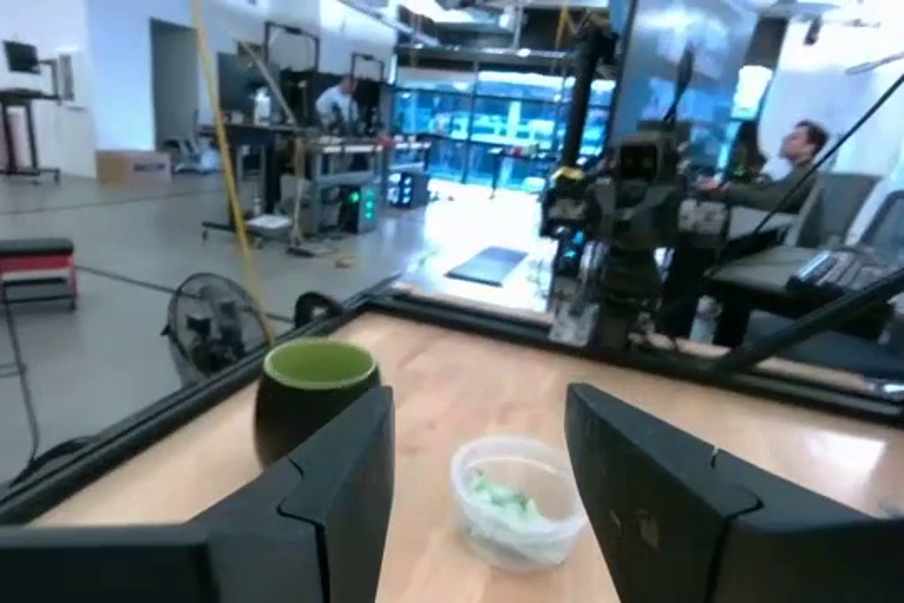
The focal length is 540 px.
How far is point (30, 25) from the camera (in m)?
5.141
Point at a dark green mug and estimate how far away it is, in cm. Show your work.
Position in the image: (318, 371)
Edges: (255, 420), (354, 345)
Apparent span = sqrt((354 - 255)**2 + (420 - 345)**2) = 124 px
Actual span ~ 9.8 cm
Depth = focal length * actual span / apparent span = 540 * 9.8 / 124 = 42.7 cm
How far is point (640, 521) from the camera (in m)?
0.077
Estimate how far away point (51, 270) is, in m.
2.926
